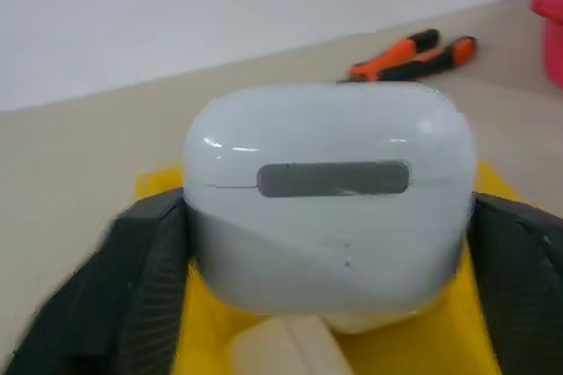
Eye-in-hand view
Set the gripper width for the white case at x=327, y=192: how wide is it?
My estimate is 5.1 cm.
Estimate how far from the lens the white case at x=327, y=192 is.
Depth: 8.5 cm.
